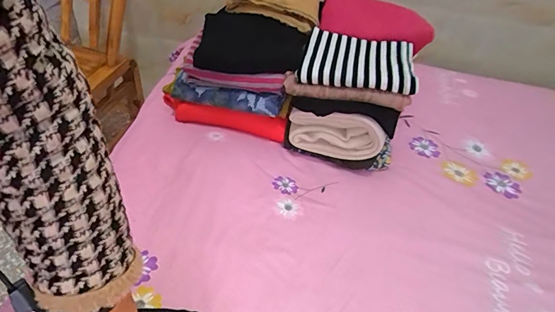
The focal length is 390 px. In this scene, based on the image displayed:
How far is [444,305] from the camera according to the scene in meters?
0.558

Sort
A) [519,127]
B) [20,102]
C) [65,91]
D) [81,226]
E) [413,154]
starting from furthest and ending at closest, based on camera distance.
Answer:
[519,127], [413,154], [81,226], [65,91], [20,102]

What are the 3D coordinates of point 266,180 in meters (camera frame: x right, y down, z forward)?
(-0.020, 0.045, 0.709)

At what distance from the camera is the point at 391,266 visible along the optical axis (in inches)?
23.79

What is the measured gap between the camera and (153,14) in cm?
147.0

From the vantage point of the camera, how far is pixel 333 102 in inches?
27.86

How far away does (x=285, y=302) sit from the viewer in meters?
0.552

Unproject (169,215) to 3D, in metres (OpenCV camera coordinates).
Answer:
(-0.175, 0.097, 0.633)

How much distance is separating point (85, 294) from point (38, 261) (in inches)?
1.84

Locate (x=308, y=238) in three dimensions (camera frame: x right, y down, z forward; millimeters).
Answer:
(50, 136, 638)

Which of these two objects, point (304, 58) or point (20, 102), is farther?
point (304, 58)

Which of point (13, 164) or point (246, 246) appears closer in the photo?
point (13, 164)

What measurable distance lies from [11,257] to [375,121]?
3.472ft

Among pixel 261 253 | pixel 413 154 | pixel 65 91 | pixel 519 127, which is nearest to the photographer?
pixel 65 91

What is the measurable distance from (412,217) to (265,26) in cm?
47.3

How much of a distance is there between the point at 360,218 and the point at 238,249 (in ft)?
0.712

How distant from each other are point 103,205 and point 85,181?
0.030 meters

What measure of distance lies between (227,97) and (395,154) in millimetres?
357

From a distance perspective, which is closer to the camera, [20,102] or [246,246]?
[20,102]

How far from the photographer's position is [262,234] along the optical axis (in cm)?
62.9

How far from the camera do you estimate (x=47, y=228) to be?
0.311 meters

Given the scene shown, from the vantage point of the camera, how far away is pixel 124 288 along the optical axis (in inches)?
14.21

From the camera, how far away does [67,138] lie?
11.66 inches
